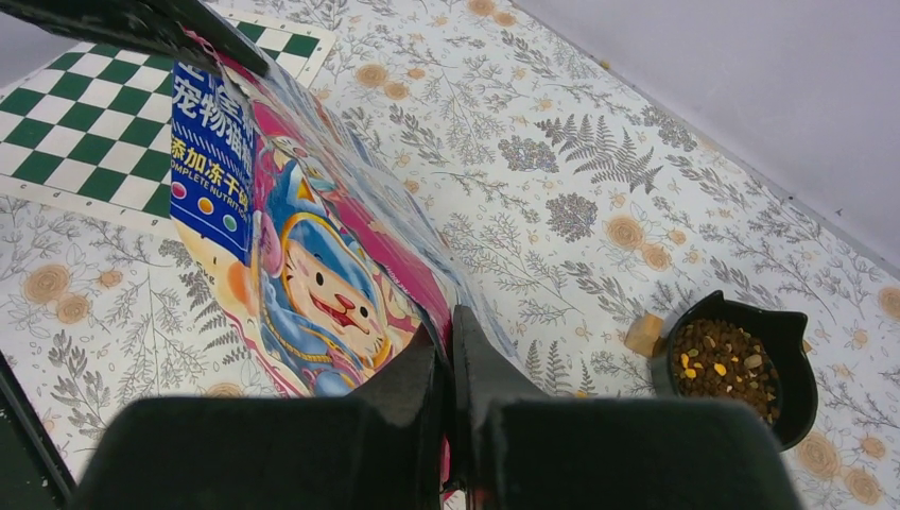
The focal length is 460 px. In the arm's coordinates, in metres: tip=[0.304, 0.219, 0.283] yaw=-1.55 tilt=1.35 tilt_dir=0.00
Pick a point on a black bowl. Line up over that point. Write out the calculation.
Black bowl: at (776, 326)
Spot straight below the gripper: (436, 429)
Error right in the picture ~ 0.295 m
Error up in the picture ~ 0.078 m
Picture right, in the arm's axes = (cos(yaw), sin(yaw)) = (cos(-1.55), sin(-1.55)) = (0.021, -1.000)
Picture up, in the arm's axes = (-sin(yaw), cos(yaw)) = (1.000, 0.021)
Move = error right * picture right + error up * picture up = 0.295 * (0.021, -1.000) + 0.078 * (1.000, 0.021) = (0.084, -0.293) m
Goal = tip + move = (0.304, 0.219) + (0.084, -0.293) = (0.388, -0.074) m
Distance to move = sqrt(0.084**2 + (-0.293)**2) = 0.305 m
Lined up to begin with (within 0.02 m)? 0.305 >= 0.02, so no
